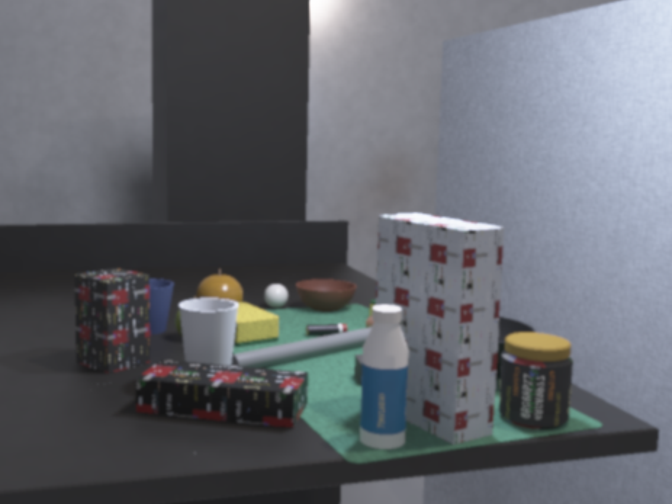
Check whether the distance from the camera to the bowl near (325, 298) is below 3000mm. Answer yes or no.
Yes
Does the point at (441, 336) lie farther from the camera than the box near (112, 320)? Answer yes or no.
No
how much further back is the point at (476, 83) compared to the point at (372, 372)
About 1012mm
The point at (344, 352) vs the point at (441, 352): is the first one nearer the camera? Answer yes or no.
No
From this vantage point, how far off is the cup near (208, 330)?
About 977mm
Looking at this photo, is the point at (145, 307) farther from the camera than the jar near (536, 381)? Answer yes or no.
Yes
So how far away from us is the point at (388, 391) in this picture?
About 829mm
